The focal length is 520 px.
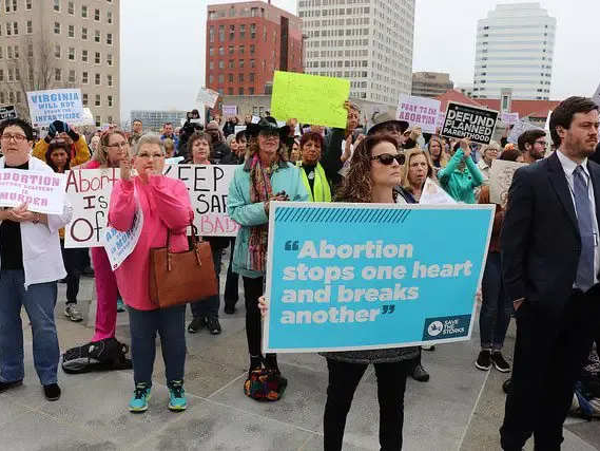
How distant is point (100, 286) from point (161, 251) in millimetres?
1606

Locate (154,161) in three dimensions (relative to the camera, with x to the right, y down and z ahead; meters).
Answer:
(-1.02, -0.45, 3.63)

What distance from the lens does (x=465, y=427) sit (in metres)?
3.78

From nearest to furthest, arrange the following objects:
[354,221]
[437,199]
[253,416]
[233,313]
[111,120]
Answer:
[354,221] < [437,199] < [253,416] < [233,313] < [111,120]

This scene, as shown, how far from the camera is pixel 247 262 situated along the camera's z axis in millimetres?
3988

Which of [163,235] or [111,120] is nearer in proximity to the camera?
[163,235]

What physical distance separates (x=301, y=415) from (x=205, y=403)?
75cm

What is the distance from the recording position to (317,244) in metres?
2.50

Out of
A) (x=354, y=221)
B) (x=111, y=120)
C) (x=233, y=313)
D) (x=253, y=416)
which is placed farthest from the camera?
(x=111, y=120)

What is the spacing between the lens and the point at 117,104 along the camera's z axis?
7645cm

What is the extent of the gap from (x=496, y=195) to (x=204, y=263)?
9.99 feet

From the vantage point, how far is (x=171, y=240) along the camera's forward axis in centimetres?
379

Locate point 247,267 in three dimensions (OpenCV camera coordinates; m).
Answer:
(-0.40, 0.32, 4.00)

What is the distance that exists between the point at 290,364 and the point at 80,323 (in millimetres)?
2560

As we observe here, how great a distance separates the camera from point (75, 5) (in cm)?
6985

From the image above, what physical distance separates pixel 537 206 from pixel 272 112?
2.99 meters

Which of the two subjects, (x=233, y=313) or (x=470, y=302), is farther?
(x=233, y=313)

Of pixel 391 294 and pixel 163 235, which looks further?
pixel 163 235

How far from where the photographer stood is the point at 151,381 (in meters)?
3.98

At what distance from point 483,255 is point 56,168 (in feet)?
16.3

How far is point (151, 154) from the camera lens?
3620mm

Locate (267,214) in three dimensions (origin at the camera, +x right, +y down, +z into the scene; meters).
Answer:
(-0.24, -0.08, 3.82)

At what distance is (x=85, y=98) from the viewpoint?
7174cm
